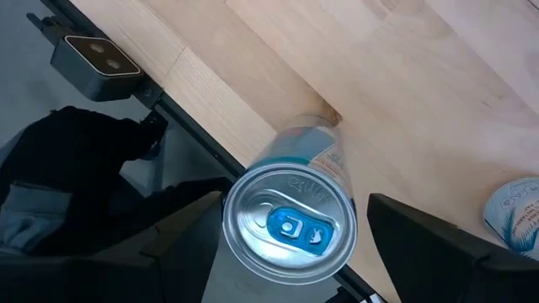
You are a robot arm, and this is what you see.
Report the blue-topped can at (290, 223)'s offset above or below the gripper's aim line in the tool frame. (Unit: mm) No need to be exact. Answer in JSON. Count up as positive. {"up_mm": -6}
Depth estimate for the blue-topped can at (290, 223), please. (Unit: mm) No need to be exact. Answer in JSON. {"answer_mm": 103}
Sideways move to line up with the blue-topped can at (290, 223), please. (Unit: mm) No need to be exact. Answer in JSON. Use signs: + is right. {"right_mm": -3}
